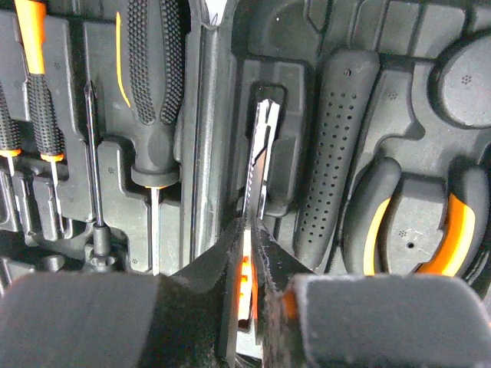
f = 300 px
Q1. If the frame stays fixed, which way must the picture move to put the tool case @ <379, 80> in the centre, left or right?
A1. left

Q2. Which way should I slide the crop box to centre the tool case @ <379, 80>, right or left?
A2. right

